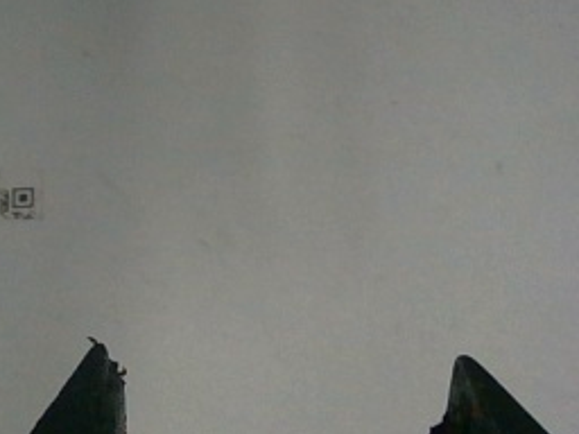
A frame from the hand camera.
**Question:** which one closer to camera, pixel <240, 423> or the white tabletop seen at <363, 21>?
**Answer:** pixel <240, 423>

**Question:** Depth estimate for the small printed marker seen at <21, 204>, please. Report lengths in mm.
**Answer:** about 308mm

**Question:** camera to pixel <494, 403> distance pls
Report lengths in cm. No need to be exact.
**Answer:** about 9cm

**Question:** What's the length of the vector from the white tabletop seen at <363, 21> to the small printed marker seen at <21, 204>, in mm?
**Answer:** about 141mm

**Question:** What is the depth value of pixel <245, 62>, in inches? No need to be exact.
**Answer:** about 13in

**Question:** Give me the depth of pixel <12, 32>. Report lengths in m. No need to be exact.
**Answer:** about 0.33m

